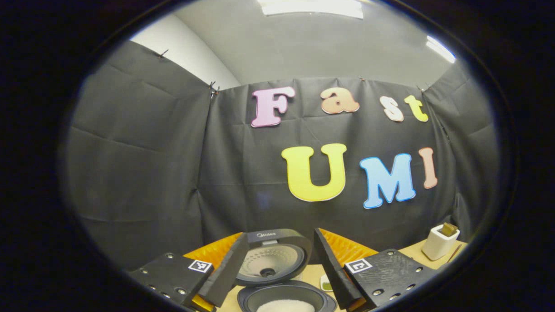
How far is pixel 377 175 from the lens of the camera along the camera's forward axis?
66.7cm

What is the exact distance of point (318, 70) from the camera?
2.18 m

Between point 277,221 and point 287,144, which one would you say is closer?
point 277,221

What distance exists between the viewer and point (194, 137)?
895mm

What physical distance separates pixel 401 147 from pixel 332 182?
21.31 inches

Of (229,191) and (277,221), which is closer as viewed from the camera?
(277,221)

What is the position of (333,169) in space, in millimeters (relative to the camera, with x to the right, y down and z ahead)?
(295, 79, 715)

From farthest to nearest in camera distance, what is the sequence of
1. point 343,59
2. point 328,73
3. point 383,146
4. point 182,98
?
point 328,73, point 343,59, point 182,98, point 383,146

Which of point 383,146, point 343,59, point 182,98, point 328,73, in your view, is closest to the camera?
point 383,146

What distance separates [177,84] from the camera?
752mm

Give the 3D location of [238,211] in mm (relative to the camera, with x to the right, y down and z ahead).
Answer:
(-228, 366, 768)

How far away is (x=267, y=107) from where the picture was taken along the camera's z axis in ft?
3.16

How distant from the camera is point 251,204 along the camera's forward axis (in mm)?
768

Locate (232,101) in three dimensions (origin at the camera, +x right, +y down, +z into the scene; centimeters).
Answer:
(-36.7, -50.6, 106.4)

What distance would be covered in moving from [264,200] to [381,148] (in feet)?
2.51

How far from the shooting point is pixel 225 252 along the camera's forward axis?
0.323 ft

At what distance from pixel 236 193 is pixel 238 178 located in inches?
3.91

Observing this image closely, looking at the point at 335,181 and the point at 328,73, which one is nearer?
the point at 335,181

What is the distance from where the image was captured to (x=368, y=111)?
0.78m

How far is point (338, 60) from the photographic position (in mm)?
1799

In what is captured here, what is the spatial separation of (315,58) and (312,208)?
2.62 m

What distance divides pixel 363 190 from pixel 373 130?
41.9 cm

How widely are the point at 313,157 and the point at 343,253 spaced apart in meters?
0.71
